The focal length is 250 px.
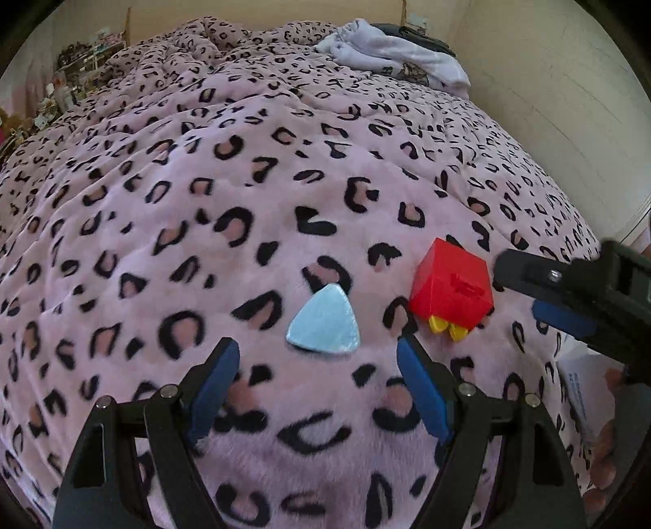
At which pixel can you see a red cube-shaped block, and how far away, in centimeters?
(452, 283), 14.2 centimeters

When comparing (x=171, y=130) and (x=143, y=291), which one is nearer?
(x=143, y=291)

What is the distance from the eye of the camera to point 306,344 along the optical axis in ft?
0.47

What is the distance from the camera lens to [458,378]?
142 mm

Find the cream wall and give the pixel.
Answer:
(549,102)

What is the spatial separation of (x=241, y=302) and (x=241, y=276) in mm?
20

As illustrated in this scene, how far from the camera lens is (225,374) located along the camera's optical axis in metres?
0.10

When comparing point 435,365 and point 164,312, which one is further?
point 164,312

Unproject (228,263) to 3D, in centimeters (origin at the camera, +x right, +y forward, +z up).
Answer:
(-6.6, 17.7, 0.6)

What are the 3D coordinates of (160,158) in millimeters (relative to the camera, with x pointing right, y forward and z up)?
(-184, 227, 131)

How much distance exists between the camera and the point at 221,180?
20.5 centimetres

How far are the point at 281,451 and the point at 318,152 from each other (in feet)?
0.89

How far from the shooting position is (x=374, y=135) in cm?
28.4

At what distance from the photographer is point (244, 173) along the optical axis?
213 mm

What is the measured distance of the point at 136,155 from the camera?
0.769ft

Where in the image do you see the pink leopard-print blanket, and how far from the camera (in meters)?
(183,212), 0.189 meters

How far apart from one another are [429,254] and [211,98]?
0.40 m

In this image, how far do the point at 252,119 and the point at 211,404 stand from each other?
0.28 meters

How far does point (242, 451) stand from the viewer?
11.0 centimetres

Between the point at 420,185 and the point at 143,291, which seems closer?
the point at 143,291
